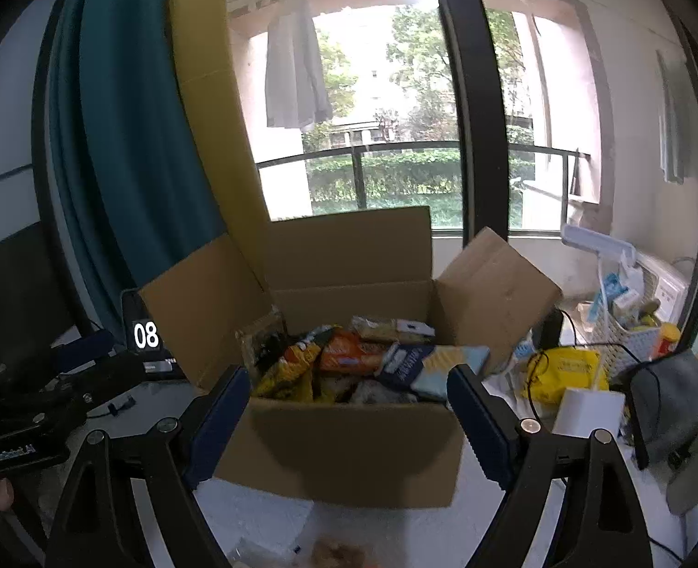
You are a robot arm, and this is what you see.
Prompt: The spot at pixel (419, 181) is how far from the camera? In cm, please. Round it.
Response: 175 cm.

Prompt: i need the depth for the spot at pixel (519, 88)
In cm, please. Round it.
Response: 130 cm.

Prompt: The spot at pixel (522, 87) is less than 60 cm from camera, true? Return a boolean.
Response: False

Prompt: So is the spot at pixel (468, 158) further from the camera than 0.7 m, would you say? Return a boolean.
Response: False

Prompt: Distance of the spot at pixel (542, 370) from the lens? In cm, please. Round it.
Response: 29 cm.

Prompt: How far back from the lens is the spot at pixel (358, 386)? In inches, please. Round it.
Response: 12 in.

